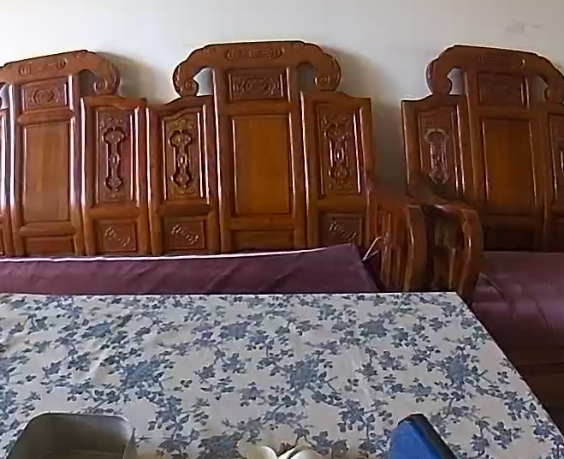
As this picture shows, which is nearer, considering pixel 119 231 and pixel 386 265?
pixel 386 265

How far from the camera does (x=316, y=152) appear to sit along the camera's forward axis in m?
1.622

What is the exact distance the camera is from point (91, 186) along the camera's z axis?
1.624 meters

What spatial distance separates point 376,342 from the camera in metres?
0.815

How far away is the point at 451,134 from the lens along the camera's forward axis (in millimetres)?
1625

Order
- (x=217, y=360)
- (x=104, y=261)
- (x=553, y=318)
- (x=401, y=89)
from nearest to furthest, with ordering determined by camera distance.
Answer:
(x=217, y=360)
(x=553, y=318)
(x=104, y=261)
(x=401, y=89)

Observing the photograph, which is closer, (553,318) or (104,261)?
(553,318)

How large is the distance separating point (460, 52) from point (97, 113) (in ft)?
3.958

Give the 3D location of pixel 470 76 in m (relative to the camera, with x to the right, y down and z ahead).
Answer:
(0.633, -0.500, 1.611)

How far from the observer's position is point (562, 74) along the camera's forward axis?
163.8cm

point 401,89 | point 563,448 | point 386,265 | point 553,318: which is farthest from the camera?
point 401,89

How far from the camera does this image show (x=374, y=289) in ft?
4.279

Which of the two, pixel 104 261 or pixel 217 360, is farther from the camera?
pixel 104 261

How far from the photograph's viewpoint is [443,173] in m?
1.627

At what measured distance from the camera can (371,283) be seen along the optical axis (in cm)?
134.0

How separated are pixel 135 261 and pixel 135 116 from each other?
1.544ft

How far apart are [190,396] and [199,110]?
44.88 inches

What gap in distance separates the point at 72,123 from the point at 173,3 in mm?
523

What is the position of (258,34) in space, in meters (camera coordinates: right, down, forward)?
(-0.055, -0.630, 1.630)

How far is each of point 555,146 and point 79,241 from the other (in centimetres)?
163.4

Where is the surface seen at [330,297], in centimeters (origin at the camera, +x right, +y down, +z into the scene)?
(9.3, 12.6, 98.5)

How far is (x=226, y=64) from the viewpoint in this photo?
1609mm

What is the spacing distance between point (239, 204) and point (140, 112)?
43.4 centimetres
